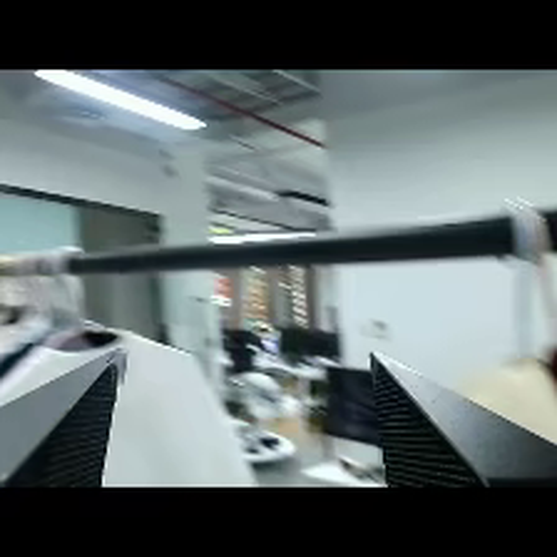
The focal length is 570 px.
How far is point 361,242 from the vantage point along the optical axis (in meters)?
0.436

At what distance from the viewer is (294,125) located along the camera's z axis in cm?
421.5
